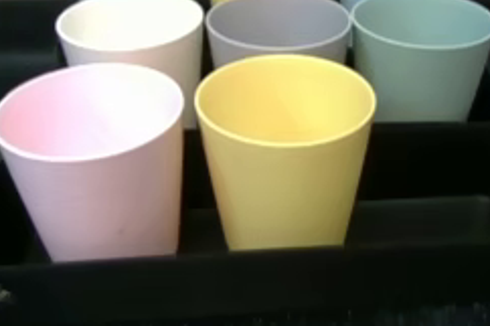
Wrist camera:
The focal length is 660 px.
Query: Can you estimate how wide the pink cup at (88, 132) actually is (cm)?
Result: That'd be about 6.7cm.
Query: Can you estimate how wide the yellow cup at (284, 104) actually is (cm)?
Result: That'd be about 6.4cm.
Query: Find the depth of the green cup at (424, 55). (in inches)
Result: Its depth is about 13.2in.
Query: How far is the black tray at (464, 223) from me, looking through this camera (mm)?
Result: Maybe 346mm.
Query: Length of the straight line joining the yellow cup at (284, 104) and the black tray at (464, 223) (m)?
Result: Looks like 0.118m.
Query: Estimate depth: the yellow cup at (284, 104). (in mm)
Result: About 312mm.
